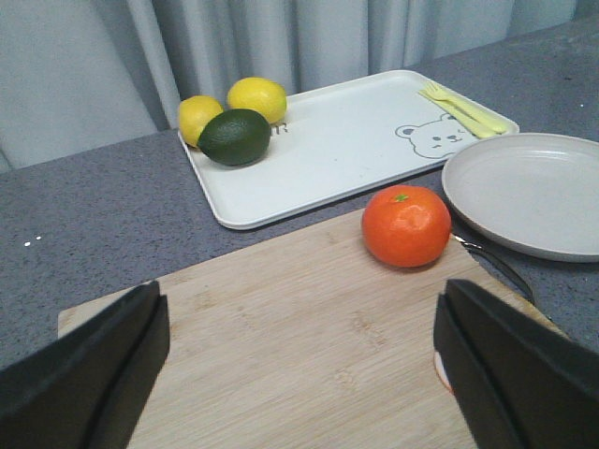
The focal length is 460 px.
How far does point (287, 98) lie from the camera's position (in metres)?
0.68

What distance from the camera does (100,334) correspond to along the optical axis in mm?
81

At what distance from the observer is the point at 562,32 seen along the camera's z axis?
0.84 m

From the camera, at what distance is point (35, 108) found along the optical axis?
57.1cm

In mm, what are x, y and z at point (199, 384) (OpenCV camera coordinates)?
(-68, 122, 311)

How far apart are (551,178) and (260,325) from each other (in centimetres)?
33.7

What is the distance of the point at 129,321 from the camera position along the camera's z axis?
9.1 centimetres

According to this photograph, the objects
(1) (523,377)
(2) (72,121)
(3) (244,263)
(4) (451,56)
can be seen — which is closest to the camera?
(1) (523,377)

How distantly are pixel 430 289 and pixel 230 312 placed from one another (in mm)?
158

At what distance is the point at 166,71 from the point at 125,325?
58.6 cm

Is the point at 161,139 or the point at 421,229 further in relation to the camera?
the point at 161,139

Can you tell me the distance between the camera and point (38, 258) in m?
0.45

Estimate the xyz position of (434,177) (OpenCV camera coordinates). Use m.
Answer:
(0.147, -0.029, 0.503)

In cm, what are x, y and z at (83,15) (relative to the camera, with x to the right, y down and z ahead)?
(-25.1, -21.8, 53.7)

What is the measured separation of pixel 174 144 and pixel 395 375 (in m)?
0.43

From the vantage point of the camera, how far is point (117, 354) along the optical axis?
3.39 inches

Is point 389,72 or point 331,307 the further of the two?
point 389,72

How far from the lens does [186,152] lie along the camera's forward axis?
1.872 ft

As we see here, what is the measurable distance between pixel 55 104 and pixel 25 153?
79 mm

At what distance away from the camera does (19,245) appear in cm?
47.0

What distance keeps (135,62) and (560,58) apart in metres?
0.65

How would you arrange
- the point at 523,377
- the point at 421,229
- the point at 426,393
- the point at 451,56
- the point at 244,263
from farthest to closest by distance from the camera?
the point at 451,56, the point at 244,263, the point at 421,229, the point at 426,393, the point at 523,377
